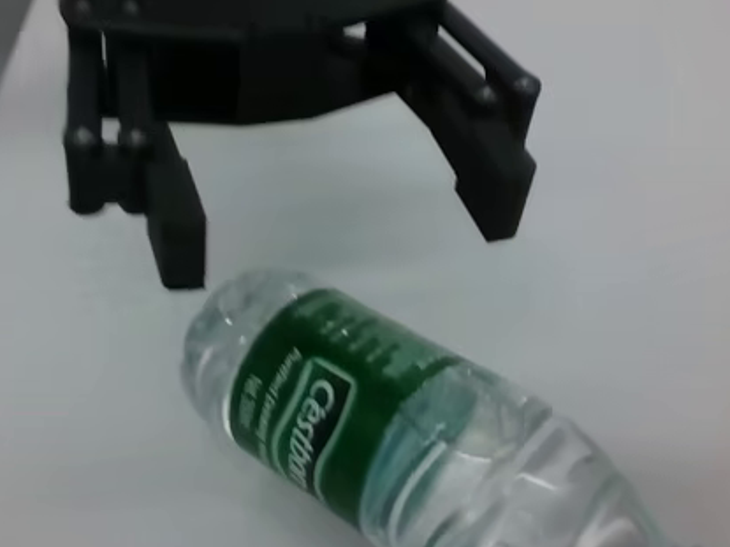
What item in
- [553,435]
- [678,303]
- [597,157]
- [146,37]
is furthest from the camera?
[597,157]

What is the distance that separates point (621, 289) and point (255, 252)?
0.15 metres

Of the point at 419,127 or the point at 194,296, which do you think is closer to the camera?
the point at 194,296

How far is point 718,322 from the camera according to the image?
15.39 inches

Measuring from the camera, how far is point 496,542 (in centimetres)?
27.8

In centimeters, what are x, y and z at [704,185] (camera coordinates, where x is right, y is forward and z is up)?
(14.0, 45.3, 3.6)

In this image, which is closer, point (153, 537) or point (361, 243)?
point (153, 537)

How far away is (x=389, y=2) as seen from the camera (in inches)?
10.64

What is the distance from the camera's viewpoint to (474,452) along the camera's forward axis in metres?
0.28

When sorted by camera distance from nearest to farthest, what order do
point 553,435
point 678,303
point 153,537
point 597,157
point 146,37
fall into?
1. point 146,37
2. point 553,435
3. point 153,537
4. point 678,303
5. point 597,157

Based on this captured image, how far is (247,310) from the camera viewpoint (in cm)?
32.7

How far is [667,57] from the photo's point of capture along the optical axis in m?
0.53

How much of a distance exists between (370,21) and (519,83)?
41mm

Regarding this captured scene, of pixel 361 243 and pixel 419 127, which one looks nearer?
pixel 361 243

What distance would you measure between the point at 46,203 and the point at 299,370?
216 mm

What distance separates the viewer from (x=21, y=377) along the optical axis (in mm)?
390

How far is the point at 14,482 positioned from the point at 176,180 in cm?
17.2

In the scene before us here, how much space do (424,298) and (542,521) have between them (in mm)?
146

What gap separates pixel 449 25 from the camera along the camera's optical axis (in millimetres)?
278

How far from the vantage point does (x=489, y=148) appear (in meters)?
0.26

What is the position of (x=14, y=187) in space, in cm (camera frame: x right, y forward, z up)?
(-16.1, 48.5, 4.0)

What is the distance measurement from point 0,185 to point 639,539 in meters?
0.34

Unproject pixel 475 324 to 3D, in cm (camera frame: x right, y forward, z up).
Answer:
(4.1, 39.7, -1.9)
